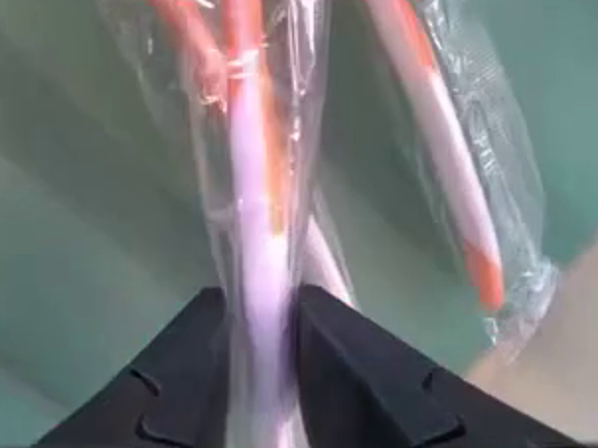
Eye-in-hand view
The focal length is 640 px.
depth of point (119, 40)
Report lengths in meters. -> approximately 0.106 m
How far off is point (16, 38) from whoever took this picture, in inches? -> approximately 4.1 in
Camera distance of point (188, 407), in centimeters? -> approximately 6.5 cm
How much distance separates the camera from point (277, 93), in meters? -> approximately 0.107 m
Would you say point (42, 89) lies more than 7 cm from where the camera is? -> yep
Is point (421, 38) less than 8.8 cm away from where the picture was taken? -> nope
